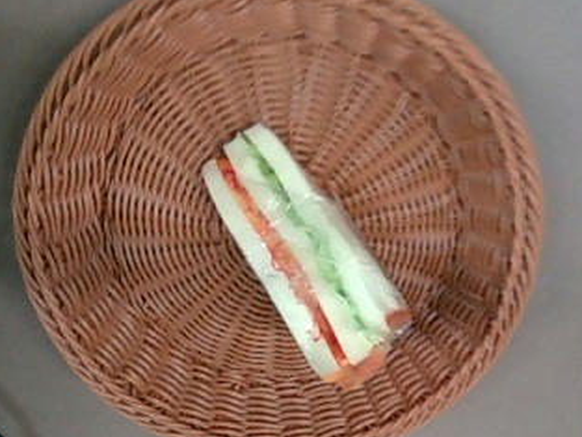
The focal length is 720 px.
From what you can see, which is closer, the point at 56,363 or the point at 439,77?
the point at 439,77

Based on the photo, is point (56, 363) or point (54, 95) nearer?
point (54, 95)

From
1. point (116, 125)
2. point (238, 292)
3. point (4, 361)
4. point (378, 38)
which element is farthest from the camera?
point (4, 361)

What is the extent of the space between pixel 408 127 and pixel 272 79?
82 millimetres

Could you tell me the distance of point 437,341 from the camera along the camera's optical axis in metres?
0.45

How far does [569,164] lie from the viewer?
445 millimetres

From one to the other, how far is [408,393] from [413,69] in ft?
0.64

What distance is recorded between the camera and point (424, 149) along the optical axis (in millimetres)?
429

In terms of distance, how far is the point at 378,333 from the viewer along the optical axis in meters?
0.34

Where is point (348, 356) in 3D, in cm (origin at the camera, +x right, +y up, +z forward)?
(2.8, -6.6, 34.0)

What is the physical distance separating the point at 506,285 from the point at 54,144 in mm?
259

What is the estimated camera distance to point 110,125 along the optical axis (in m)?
0.42

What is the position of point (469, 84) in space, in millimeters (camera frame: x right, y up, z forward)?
(91, 67, 376)

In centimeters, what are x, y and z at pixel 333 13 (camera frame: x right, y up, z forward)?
(2.2, 10.2, 38.2)

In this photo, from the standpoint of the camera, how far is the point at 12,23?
0.42 m

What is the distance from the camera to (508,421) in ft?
1.65

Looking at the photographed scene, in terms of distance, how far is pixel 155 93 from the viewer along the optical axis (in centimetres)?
42.1

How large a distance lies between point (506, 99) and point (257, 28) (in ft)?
0.45

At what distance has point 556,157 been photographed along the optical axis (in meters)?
0.44

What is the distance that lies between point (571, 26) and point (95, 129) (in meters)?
0.27

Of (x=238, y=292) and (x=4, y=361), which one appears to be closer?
(x=238, y=292)

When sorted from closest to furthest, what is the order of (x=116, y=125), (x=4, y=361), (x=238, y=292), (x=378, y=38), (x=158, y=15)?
(x=158, y=15)
(x=378, y=38)
(x=116, y=125)
(x=238, y=292)
(x=4, y=361)

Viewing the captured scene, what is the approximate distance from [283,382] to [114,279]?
130 millimetres
